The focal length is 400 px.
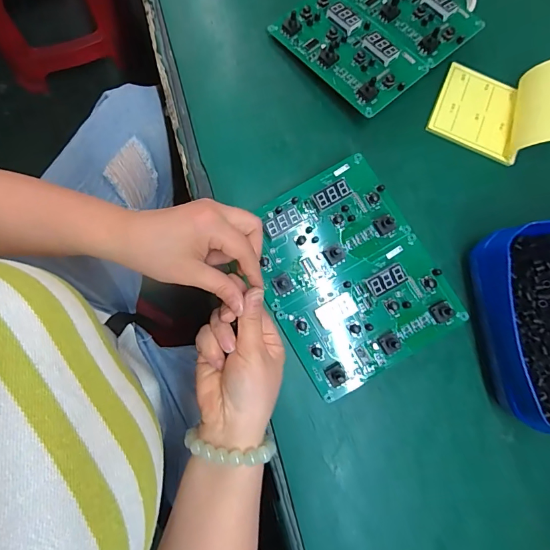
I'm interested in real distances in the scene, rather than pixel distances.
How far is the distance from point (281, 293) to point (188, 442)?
15.8cm

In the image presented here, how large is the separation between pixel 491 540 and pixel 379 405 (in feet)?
0.529

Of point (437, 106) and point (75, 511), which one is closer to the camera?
point (75, 511)

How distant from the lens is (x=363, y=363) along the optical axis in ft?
1.366

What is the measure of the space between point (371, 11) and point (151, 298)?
2.375 ft

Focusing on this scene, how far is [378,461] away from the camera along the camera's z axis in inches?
16.71

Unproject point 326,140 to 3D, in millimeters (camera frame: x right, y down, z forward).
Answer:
(58, -154, 446)

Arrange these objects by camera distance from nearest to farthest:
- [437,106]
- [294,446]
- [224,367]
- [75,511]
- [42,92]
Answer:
[75,511] → [224,367] → [294,446] → [437,106] → [42,92]

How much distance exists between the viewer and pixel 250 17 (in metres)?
0.461

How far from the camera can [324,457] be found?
41.7cm

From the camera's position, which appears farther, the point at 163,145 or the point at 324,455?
the point at 163,145

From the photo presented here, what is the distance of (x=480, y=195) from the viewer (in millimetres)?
468

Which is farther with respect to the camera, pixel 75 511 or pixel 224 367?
pixel 224 367

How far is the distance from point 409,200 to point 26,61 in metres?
1.097

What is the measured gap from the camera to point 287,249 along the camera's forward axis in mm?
415

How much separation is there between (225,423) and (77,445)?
127mm

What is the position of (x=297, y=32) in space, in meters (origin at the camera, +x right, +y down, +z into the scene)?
(0.026, -0.286, 0.443)

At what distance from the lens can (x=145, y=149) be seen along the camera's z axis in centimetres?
47.8

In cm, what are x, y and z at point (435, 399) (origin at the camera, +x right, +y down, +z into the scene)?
(16.1, 12.3, 43.9)

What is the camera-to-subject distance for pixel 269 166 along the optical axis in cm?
43.0

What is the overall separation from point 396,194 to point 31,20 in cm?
135.3

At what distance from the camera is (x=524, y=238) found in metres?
0.453

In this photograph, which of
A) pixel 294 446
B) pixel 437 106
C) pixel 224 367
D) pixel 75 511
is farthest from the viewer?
pixel 437 106
